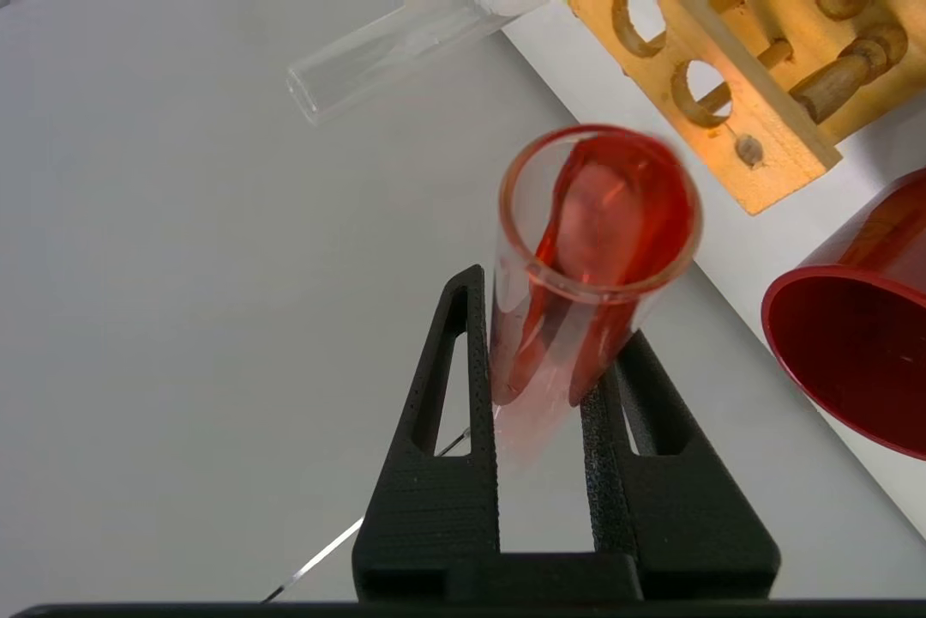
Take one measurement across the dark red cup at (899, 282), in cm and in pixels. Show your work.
Actual size ≈ 9.7 cm
Edges: (899, 179), (899, 451)
Size in pixels = 451 - 179 = 272 px
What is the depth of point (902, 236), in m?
0.168
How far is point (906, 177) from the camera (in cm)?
19.6
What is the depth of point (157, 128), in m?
0.359
